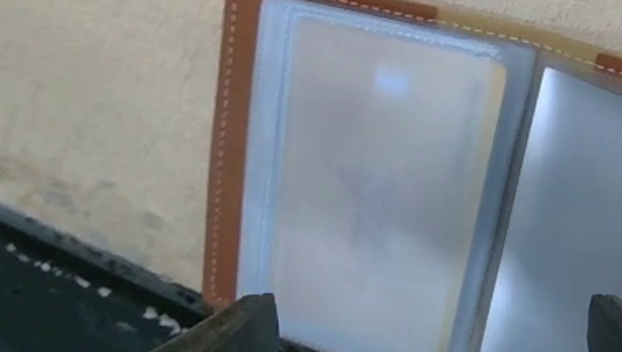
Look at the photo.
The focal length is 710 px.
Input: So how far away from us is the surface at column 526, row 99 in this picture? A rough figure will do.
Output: 17 cm.
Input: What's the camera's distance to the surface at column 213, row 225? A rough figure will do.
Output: 22 cm.
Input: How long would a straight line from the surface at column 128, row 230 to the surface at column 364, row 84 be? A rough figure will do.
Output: 10 cm.
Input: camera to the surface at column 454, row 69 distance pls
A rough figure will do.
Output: 17 cm.
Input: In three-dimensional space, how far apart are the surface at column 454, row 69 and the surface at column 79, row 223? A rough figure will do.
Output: 14 cm.
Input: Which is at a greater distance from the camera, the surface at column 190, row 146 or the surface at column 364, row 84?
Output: The surface at column 190, row 146.
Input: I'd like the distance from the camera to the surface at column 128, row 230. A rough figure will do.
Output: 24 cm.
